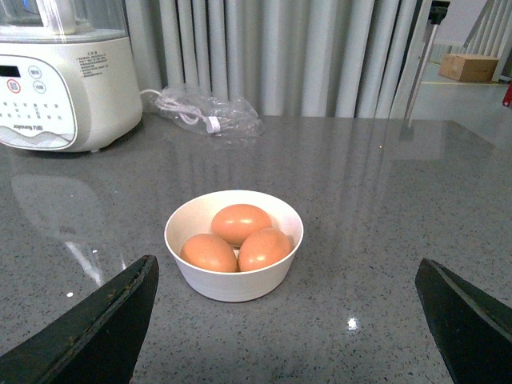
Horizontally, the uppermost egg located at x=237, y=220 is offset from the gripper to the left.
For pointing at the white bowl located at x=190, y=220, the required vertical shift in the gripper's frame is down.
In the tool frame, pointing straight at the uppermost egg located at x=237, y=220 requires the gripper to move down.
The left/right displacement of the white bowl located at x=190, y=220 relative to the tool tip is 7.1 centimeters left.
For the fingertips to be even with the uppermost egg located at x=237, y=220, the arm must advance 16.9 centimeters.
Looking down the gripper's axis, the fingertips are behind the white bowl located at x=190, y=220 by 17.3 centimeters.
